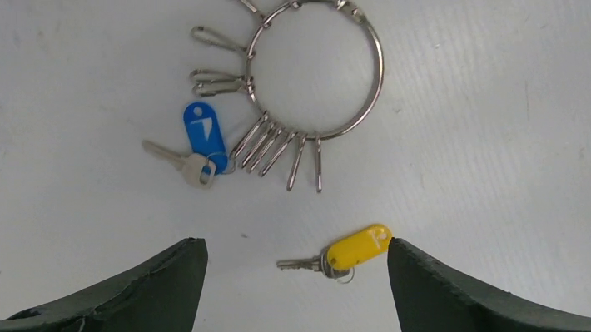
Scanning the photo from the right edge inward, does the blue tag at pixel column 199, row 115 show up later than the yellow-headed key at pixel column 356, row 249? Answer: Yes.
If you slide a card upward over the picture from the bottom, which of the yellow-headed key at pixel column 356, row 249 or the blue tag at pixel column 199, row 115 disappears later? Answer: The blue tag.
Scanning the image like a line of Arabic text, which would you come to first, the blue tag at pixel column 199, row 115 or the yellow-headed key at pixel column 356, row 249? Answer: The yellow-headed key.
